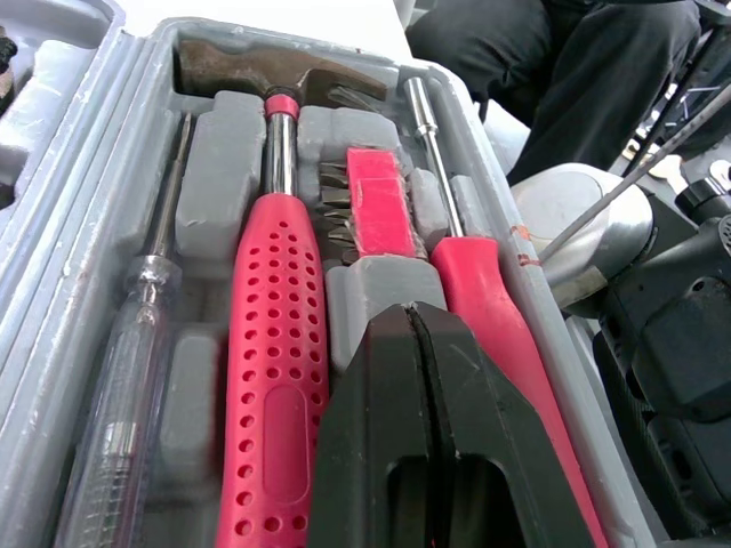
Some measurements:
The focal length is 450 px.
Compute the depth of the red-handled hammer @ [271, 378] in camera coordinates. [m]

Maybe 0.09 meters.

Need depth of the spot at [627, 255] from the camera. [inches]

Its depth is about 10 inches.

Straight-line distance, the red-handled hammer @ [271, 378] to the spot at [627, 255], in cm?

I'd say 25 centimeters.

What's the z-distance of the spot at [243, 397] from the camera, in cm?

It's about 8 centimeters away.

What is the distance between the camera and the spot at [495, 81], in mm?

That's 842 millimeters.

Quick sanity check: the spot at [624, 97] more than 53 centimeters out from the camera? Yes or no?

Yes

